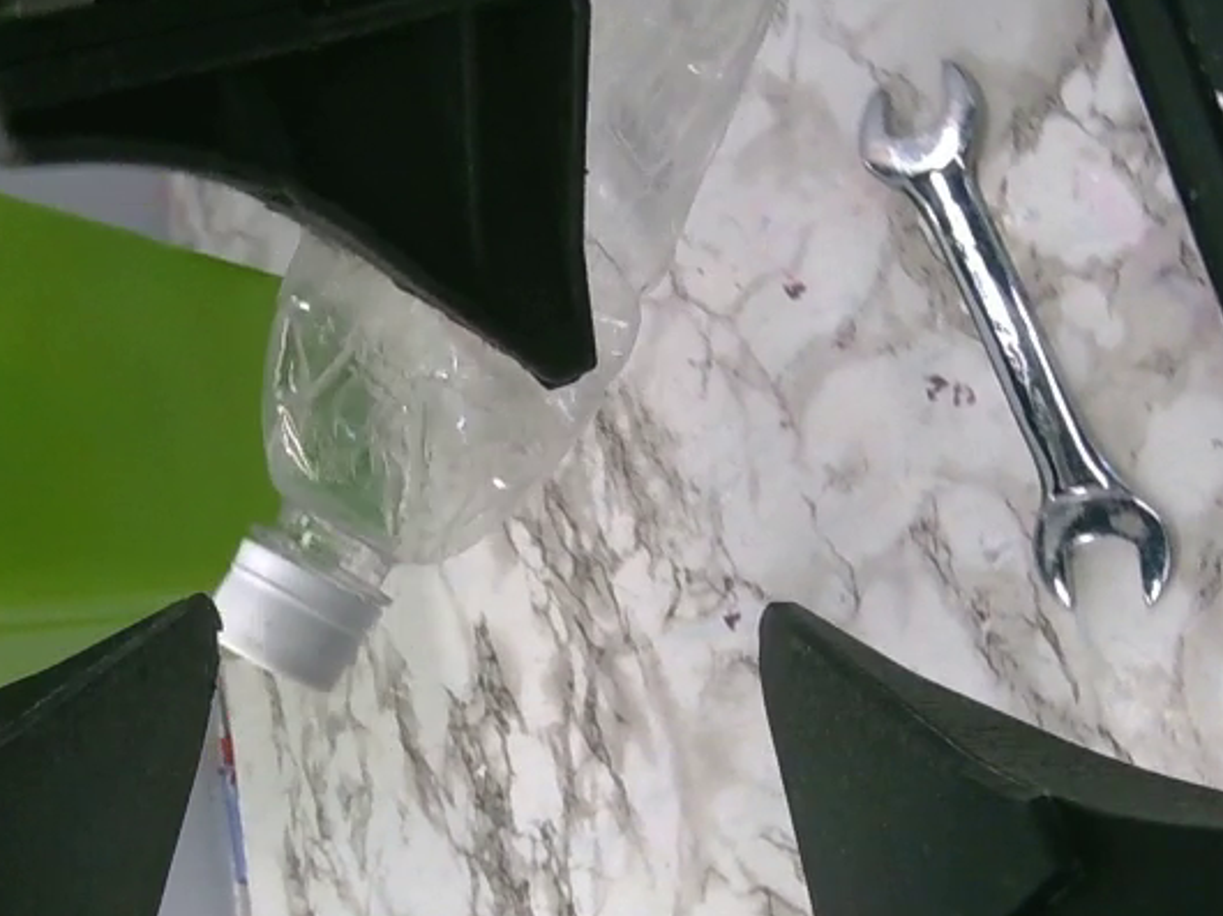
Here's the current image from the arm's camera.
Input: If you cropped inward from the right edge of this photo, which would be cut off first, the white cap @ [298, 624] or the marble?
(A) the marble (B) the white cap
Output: A
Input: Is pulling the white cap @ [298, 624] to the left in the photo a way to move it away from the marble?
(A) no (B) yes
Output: B
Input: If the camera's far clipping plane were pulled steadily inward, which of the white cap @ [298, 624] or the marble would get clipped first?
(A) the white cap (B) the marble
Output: B
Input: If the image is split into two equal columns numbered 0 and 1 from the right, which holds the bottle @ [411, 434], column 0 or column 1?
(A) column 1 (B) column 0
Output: A
